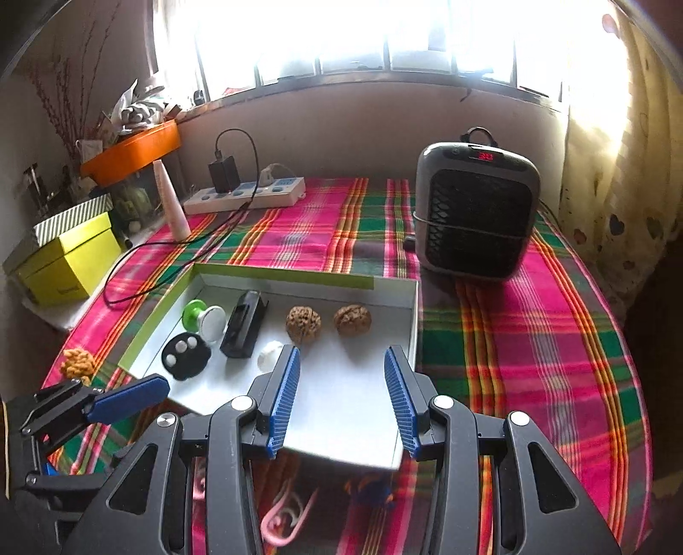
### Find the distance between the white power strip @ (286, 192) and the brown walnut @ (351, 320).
approximately 28.5 centimetres

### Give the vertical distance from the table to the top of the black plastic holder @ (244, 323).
approximately 2.3 centimetres

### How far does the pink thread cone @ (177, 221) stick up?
approximately 13.4 centimetres

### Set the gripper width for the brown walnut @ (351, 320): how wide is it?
approximately 3.0 centimetres

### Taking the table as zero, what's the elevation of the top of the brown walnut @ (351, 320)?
approximately 2.4 centimetres

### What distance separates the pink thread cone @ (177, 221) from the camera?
approximately 36.4 centimetres

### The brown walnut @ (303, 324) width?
approximately 2.8 centimetres

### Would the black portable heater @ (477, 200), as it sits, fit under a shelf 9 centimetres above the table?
no

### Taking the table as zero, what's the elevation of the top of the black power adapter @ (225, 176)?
approximately 8.7 centimetres

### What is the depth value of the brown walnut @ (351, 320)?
approximately 20.3 centimetres

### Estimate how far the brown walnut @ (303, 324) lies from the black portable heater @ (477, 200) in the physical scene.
approximately 17.5 centimetres

